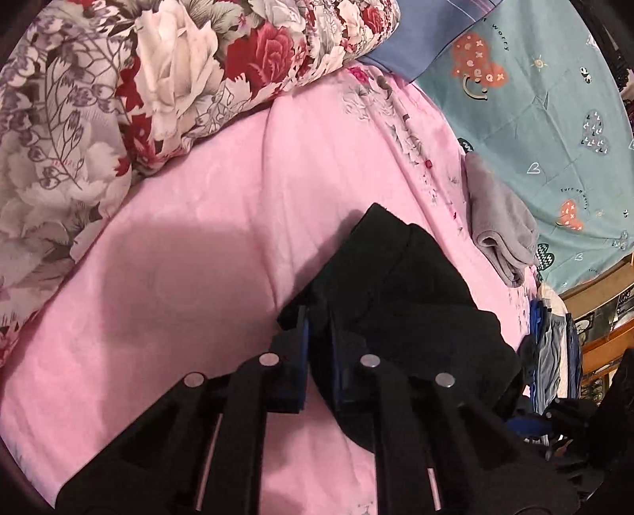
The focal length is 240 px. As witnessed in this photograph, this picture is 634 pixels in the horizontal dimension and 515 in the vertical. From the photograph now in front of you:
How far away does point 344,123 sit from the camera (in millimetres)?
257

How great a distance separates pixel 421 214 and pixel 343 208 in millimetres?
134

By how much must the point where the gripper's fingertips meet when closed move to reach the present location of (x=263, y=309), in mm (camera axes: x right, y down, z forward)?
(-29, -3, -2)

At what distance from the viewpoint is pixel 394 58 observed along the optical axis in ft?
1.192

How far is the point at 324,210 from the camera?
186 mm

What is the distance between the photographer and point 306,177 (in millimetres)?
189

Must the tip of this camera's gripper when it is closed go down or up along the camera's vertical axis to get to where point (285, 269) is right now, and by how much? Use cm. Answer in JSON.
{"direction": "up", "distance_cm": 2.4}

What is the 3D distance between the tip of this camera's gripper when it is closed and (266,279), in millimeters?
35

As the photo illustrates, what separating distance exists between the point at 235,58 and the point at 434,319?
19.8 cm

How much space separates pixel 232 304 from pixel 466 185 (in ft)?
1.585

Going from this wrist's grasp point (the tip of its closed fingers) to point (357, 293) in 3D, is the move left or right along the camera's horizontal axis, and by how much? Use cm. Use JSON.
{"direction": "right", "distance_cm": 2.2}

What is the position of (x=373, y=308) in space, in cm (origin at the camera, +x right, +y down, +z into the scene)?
(3.1, 3.1, 12.9)

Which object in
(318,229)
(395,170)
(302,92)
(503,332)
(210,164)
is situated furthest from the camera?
(503,332)

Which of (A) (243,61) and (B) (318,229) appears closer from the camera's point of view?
(A) (243,61)

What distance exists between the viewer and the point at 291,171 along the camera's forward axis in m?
0.181

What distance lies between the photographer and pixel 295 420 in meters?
0.107

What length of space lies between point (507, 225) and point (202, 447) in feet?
1.588

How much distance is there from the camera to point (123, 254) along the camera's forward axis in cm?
9.3

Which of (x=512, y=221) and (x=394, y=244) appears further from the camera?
(x=512, y=221)

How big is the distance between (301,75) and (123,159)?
17.7cm

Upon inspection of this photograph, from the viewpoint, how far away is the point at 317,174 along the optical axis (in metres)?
0.198

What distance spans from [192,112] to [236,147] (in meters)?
0.059

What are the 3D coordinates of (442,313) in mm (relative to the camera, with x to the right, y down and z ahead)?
(82, 40, 141)

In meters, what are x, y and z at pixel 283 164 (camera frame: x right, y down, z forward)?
(-0.026, -0.067, 0.176)

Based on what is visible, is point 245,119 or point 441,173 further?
point 441,173

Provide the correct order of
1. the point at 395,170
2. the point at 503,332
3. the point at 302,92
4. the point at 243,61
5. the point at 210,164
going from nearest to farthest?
the point at 243,61 → the point at 210,164 → the point at 302,92 → the point at 395,170 → the point at 503,332

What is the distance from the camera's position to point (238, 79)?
116 millimetres
